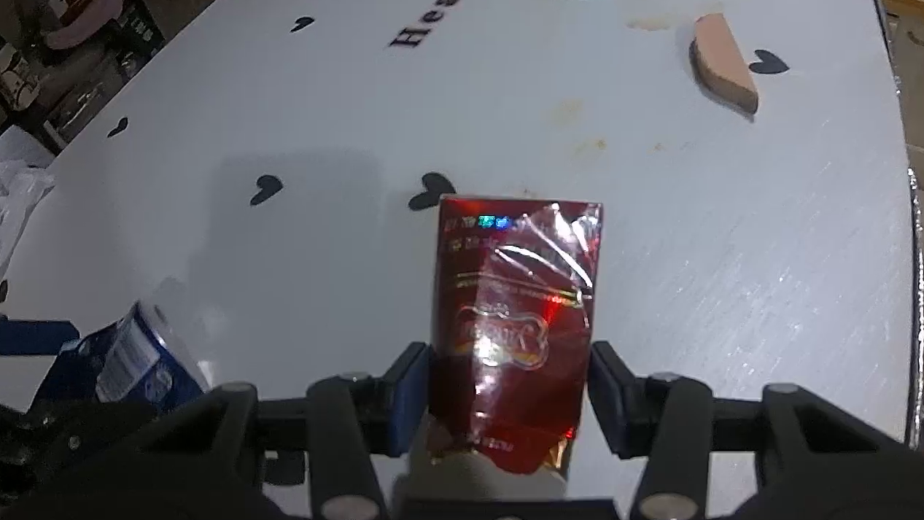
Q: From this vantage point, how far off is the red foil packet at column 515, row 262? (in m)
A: 0.137 m
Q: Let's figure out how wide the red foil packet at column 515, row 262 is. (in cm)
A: 3.9 cm
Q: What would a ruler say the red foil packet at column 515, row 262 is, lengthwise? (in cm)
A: 6.9 cm
